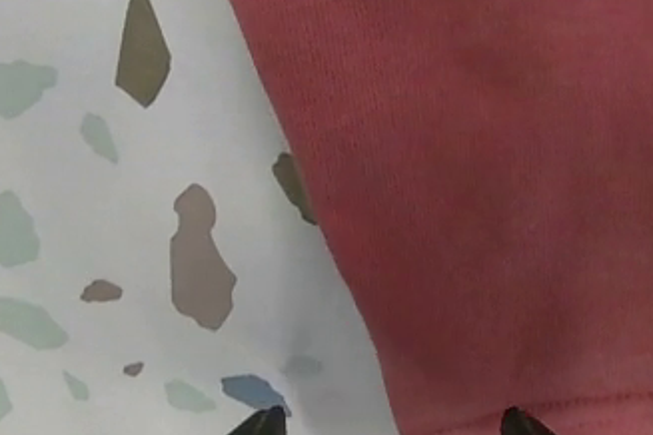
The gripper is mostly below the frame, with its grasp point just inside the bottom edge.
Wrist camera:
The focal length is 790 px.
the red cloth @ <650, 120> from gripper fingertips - 2.8 inches
